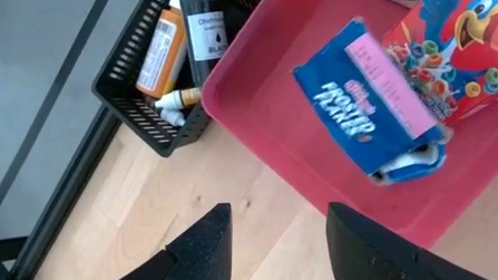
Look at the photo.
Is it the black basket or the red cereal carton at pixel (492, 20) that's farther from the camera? The black basket.
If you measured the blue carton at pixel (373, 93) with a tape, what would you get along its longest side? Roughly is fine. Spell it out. Six centimetres.
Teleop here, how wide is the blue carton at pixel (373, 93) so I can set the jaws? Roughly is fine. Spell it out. Four centimetres.
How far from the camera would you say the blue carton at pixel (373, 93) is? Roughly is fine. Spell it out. Seventeen centimetres.
